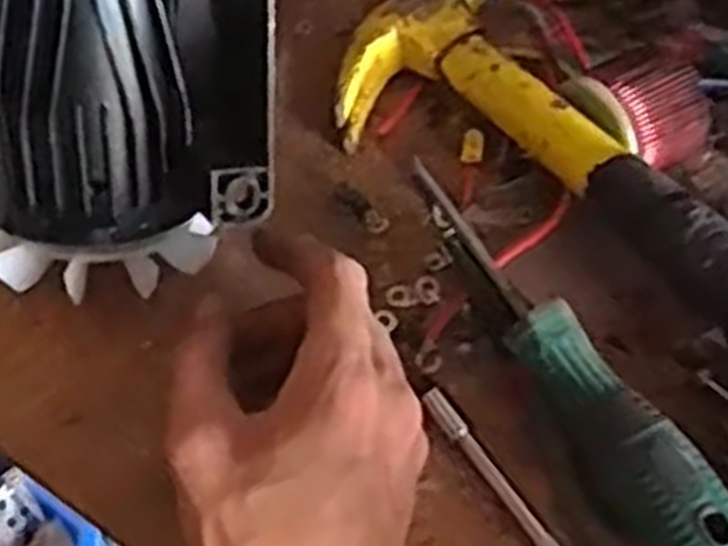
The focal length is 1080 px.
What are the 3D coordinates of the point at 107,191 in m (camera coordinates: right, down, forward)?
(-0.093, -0.029, 0.388)

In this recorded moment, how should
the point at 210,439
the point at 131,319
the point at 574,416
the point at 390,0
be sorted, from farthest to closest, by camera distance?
the point at 390,0 → the point at 131,319 → the point at 574,416 → the point at 210,439

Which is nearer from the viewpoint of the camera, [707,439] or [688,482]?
[688,482]

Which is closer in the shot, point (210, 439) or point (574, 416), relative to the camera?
point (210, 439)

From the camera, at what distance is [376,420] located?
34.0cm

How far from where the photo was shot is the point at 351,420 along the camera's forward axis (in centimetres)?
33.3

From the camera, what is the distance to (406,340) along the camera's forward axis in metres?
0.430

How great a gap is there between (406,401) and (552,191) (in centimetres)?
15.4

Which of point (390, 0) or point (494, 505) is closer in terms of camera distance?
point (494, 505)

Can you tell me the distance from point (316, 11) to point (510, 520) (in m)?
0.281

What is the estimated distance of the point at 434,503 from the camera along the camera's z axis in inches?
15.62

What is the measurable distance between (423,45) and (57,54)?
188 mm

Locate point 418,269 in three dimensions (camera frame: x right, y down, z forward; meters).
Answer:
(0.022, -0.001, 0.455)

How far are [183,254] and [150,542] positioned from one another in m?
0.112

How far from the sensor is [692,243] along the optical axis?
0.393m

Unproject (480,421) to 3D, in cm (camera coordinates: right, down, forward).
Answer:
(4.4, 5.7, 41.6)

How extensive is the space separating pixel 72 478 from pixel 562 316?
0.638 feet

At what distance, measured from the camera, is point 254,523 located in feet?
1.077

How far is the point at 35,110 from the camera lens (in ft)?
1.218

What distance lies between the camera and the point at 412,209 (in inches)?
18.70

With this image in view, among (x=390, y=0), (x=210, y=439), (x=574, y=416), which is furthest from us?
(x=390, y=0)

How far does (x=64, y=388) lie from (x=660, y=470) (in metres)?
0.229

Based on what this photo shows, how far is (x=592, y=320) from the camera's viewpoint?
17.27 inches
